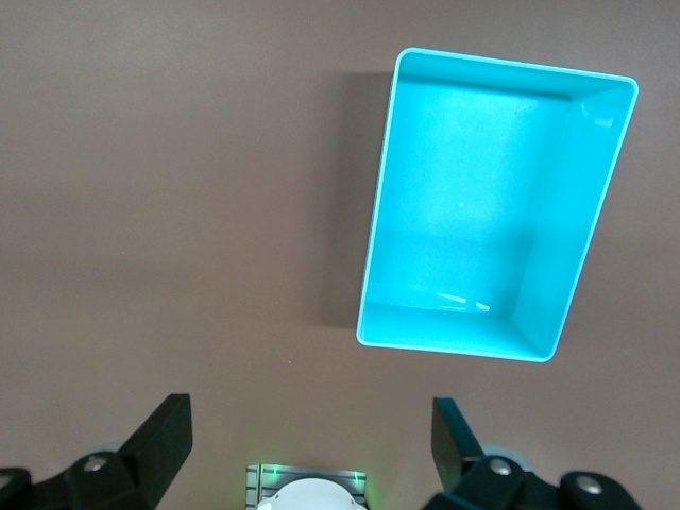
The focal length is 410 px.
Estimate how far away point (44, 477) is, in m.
0.668
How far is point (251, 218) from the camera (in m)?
0.537
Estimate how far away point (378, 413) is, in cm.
63.5
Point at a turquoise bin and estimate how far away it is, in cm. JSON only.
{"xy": [502, 149], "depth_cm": 51.3}
